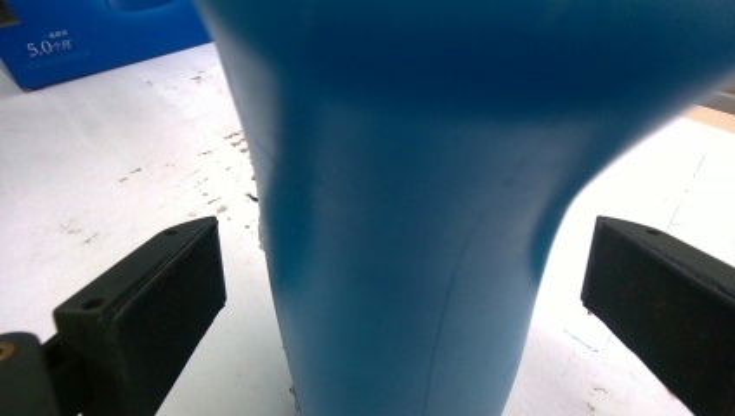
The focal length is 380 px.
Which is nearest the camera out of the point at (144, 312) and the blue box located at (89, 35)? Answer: Pretty sure it's the point at (144, 312).
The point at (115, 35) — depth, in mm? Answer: 353 millimetres.
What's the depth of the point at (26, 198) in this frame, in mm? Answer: Its depth is about 224 millimetres.
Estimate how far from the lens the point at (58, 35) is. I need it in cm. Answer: It's roughly 32.4 centimetres from the lens.
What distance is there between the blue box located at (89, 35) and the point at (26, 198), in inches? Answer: Estimated: 7.7 inches.
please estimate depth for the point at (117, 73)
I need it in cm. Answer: 36.0 centimetres, roughly.
